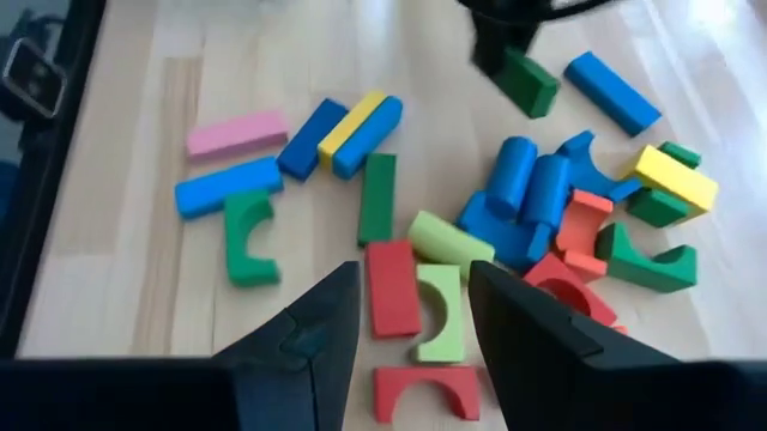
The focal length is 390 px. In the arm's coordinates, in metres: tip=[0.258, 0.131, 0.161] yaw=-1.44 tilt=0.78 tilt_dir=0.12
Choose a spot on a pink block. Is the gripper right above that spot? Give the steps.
Pink block: at (257, 131)
Where the gripper would land: (395, 338)
Gap right in the image ≈ -0.109 m
Gap up in the image ≈ 0.158 m
Image right, in the arm's axes = (cos(yaw), sin(yaw)) = (cos(-1.44), sin(-1.44)) = (0.130, -0.991)
Image up, in the arm's axes = (-sin(yaw), cos(yaw)) = (0.991, 0.130)
Move = gap right * image right + gap up * image up = -0.109 * (0.130, -0.991) + 0.158 * (0.991, 0.130) = (0.142, 0.129) m
Goal = tip + move = (0.258, 0.131) + (0.142, 0.129) = (0.400, 0.260) m
Length of the move = sqrt(0.142^2 + 0.129^2) = 0.192 m
Lined up (within 0.02 m)? 0.192 >= 0.02, so no
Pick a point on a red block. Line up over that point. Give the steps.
Red block: at (396, 304)
Where the gripper would land: (395, 338)
Gap right in the image ≈ 0.000 m
Gap up in the image ≈ 0.019 m
Image right, in the arm's axes = (cos(yaw), sin(yaw)) = (cos(-1.44), sin(-1.44)) = (0.130, -0.991)
Image up, in the arm's axes = (-sin(yaw), cos(yaw)) = (0.991, 0.130)
Move = gap right * image right + gap up * image up = 0.000 * (0.130, -0.991) + 0.019 * (0.991, 0.130) = (0.019, 0.002) m
Goal = tip + move = (0.258, 0.131) + (0.019, 0.002) = (0.277, 0.133) m
Length of the move = sqrt(0.019^2 + 0.002^2) = 0.019 m
Lined up to begin with (within 0.02 m)? 0.019 < 0.02, so yes
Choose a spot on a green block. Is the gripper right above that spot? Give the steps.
Green block: at (664, 273)
Where the gripper would land: (395, 338)
Gap right in the image ≈ 0.188 m
Gap up in the image ≈ 0.044 m
Image right, in the arm's axes = (cos(yaw), sin(yaw)) = (cos(-1.44), sin(-1.44)) = (0.130, -0.991)
Image up, in the arm's axes = (-sin(yaw), cos(yaw)) = (0.991, 0.130)
Move = gap right * image right + gap up * image up = 0.188 * (0.130, -0.991) + 0.044 * (0.991, 0.130) = (0.068, -0.181) m
Goal = tip + move = (0.258, 0.131) + (0.068, -0.181) = (0.326, -0.050) m
Length of the move = sqrt(0.068^2 + (-0.181)^2) = 0.193 m
Lined up (within 0.02 m)? 0.193 >= 0.02, so no
